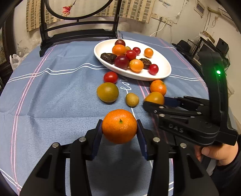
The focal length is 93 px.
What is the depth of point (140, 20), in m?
0.704
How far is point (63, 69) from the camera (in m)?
0.221
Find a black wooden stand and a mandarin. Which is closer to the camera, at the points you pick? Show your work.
Black wooden stand: at (78, 31), depth ≈ 30.4 cm
Mandarin: at (119, 126), depth ≈ 9.7 cm
Compare the depths: 9.7 < 30.4
Closer to the camera: mandarin
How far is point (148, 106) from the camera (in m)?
0.167
